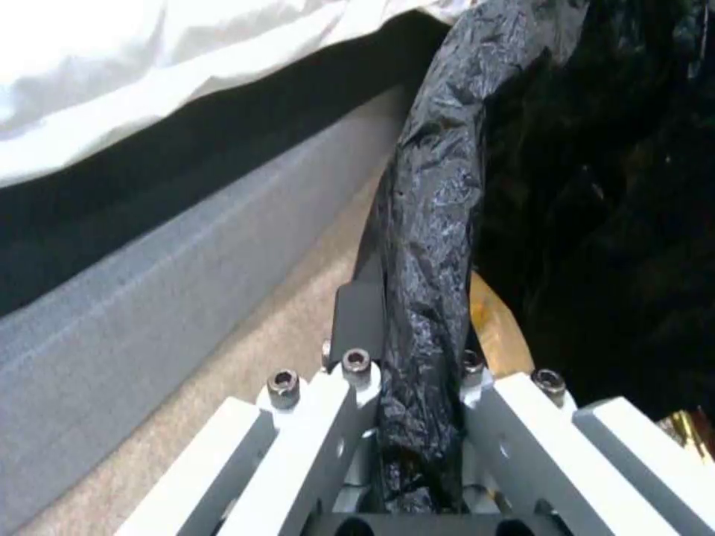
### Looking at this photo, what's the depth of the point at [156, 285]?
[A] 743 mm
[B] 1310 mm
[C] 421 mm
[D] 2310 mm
[C] 421 mm

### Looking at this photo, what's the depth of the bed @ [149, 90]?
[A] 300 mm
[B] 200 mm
[A] 300 mm

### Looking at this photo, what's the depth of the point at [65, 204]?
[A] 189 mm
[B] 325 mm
[B] 325 mm

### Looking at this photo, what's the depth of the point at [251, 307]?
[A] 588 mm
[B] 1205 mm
[A] 588 mm

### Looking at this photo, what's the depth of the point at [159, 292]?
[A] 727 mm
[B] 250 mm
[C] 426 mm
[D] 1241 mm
[C] 426 mm

